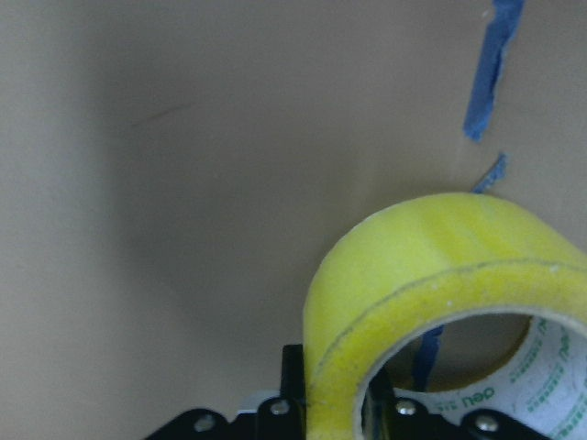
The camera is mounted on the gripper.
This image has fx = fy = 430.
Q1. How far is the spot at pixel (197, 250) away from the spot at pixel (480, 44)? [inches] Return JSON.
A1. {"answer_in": 4.9}

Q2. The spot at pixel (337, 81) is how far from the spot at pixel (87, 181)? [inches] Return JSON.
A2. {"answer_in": 3.9}

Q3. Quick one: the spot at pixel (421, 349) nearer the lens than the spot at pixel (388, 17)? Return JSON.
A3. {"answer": false}

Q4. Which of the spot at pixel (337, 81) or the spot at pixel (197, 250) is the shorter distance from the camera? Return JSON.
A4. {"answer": "spot at pixel (337, 81)"}

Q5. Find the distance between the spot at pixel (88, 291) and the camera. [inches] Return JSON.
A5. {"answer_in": 7.1}

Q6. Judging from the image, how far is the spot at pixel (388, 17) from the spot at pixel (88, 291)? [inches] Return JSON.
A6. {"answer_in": 6.2}

